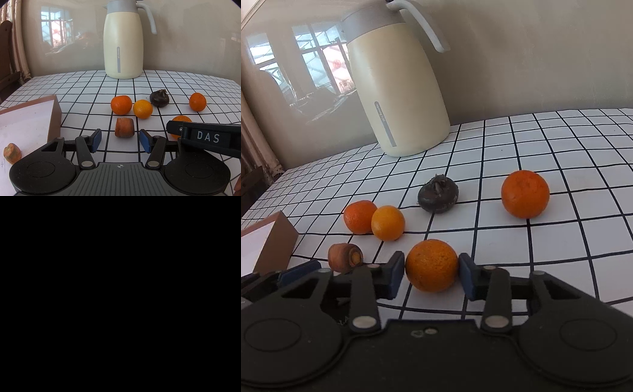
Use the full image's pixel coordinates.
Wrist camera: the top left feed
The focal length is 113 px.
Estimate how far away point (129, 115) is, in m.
0.22
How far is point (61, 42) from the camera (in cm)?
41.6
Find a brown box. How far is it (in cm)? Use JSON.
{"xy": [55, 114], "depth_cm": 16.9}
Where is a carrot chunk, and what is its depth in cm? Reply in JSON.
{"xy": [124, 127], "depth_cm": 15.0}
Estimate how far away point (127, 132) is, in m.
0.15
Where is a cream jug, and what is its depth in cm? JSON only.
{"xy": [124, 41], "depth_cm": 28.9}
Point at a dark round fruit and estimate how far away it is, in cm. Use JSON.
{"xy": [159, 98], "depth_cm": 22.4}
